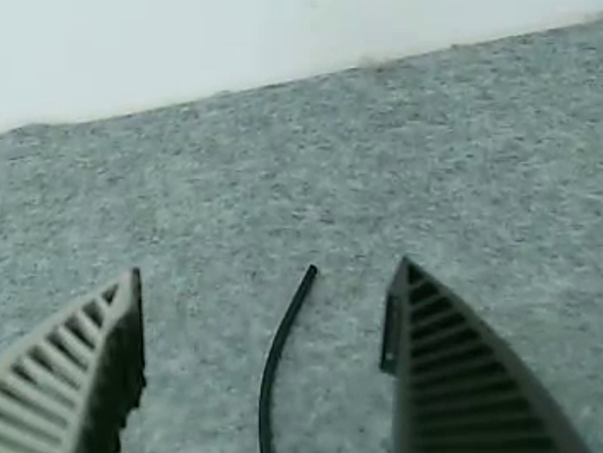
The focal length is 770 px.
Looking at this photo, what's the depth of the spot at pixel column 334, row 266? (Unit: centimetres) 31.4 cm
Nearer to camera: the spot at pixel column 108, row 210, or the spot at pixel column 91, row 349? The spot at pixel column 91, row 349
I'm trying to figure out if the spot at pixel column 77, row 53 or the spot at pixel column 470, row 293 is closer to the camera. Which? The spot at pixel column 470, row 293
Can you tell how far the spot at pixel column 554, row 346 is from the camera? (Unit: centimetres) 27.9 cm
